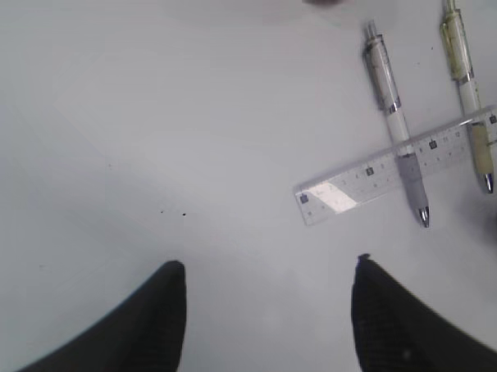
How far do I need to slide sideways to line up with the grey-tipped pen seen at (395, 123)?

right: 8.7 centimetres

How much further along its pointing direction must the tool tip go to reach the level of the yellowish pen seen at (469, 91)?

19.9 centimetres

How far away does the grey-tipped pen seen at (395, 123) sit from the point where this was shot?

27.7 centimetres

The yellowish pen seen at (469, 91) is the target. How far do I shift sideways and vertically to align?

right: 14.6 centimetres; up: 2.9 centimetres

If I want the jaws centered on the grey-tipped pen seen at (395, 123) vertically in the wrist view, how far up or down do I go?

up: 1.1 centimetres

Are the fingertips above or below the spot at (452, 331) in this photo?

above

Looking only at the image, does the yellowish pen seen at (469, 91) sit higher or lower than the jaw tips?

higher

